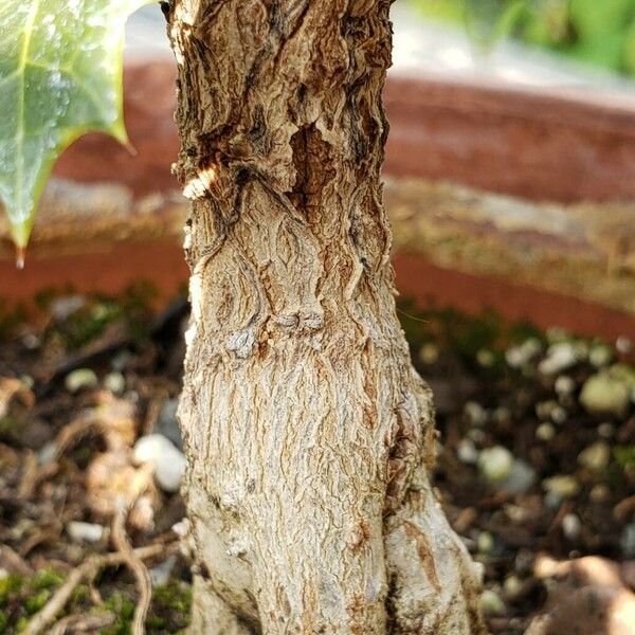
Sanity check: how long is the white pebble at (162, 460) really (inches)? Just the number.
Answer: 0.4
